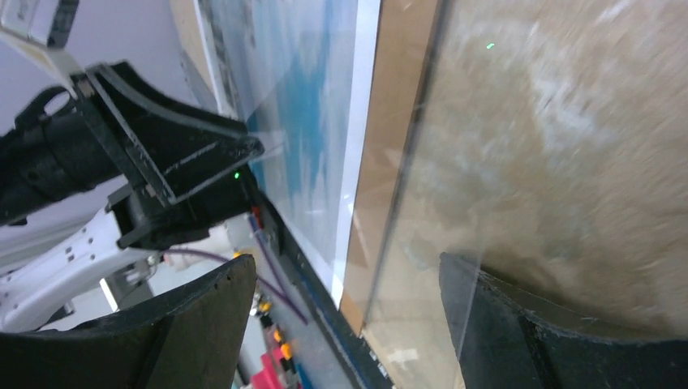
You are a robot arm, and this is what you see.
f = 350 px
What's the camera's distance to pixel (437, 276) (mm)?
163 millimetres
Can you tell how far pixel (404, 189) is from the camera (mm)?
159 millimetres
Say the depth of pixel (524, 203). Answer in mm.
107 millimetres
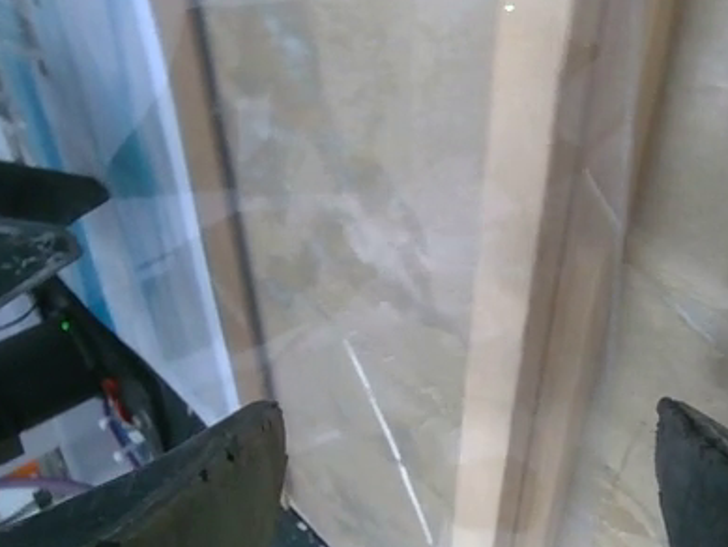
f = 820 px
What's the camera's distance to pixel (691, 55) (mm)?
125 millimetres
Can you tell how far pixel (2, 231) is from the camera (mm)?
323 millimetres
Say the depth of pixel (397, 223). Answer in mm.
217 millimetres
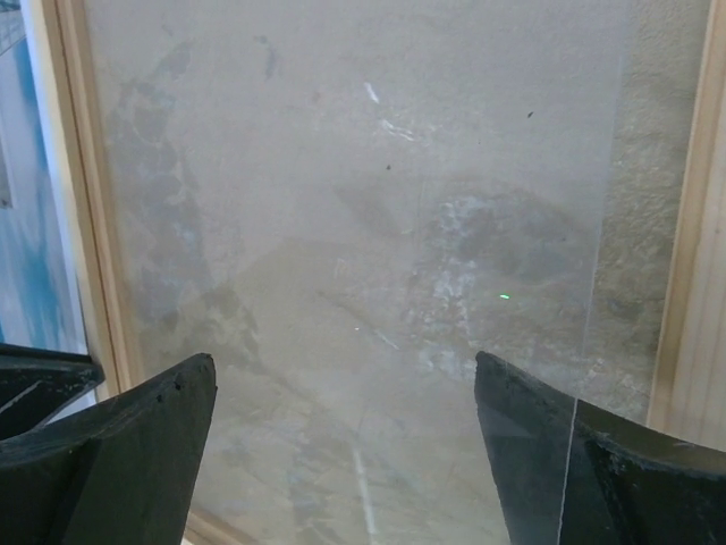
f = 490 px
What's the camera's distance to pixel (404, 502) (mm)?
225 millimetres
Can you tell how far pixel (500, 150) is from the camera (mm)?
166 millimetres
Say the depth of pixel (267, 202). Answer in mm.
229 millimetres
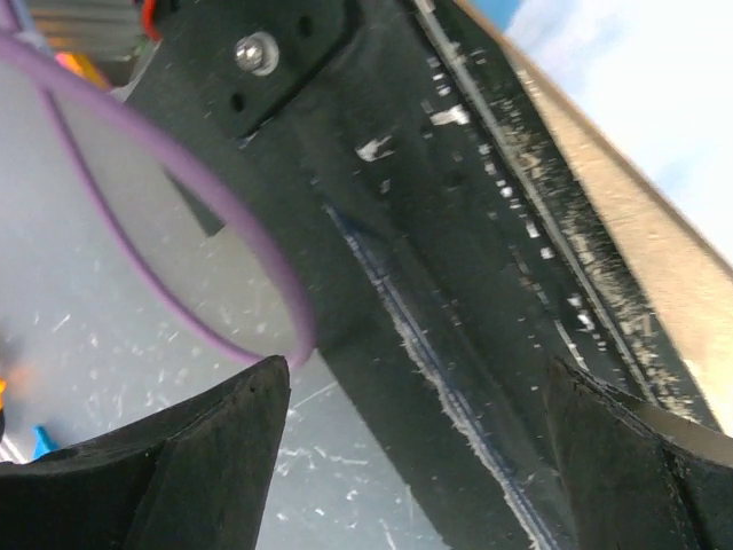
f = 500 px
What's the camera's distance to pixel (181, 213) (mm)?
232 millimetres
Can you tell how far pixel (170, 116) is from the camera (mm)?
211 millimetres
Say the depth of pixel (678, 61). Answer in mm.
109 millimetres
